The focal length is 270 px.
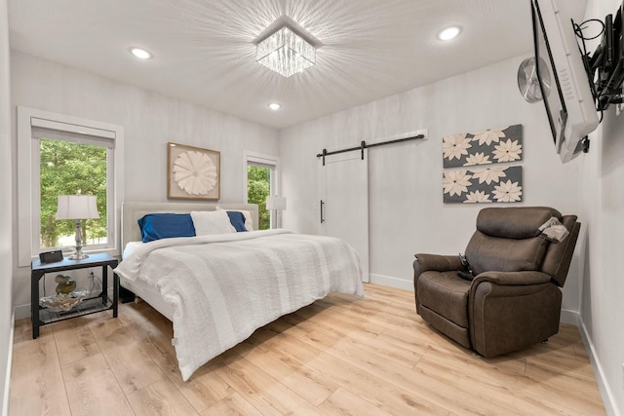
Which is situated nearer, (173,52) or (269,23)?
(269,23)

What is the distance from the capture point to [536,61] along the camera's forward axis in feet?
4.75

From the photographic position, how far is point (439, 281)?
2.23m

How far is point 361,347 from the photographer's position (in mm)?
2104

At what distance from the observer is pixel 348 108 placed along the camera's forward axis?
4238 mm

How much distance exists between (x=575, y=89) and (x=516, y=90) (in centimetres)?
207

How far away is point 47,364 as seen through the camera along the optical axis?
72.8 inches

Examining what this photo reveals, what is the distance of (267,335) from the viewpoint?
2303 mm

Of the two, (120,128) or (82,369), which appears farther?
(120,128)

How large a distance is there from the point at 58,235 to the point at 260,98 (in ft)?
9.41

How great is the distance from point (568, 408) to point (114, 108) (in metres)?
4.72

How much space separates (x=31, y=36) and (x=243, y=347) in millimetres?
3290

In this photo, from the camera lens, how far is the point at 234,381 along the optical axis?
1693 mm

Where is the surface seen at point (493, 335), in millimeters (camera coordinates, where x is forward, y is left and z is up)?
(1832, -1228, -863)

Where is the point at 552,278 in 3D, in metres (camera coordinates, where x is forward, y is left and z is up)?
(2.00, -1.77, -0.52)

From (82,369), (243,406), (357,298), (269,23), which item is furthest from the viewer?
(357,298)

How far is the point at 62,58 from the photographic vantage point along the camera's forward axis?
2.79 meters

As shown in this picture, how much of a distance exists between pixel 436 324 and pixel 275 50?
276 centimetres

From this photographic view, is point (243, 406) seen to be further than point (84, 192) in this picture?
No

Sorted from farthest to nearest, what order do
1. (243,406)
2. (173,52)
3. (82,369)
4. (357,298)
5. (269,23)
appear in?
(357,298) → (173,52) → (269,23) → (82,369) → (243,406)

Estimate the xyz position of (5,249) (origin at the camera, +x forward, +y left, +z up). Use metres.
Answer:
(1.66, 1.88, -0.26)

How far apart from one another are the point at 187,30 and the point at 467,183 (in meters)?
3.19

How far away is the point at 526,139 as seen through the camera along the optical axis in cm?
274
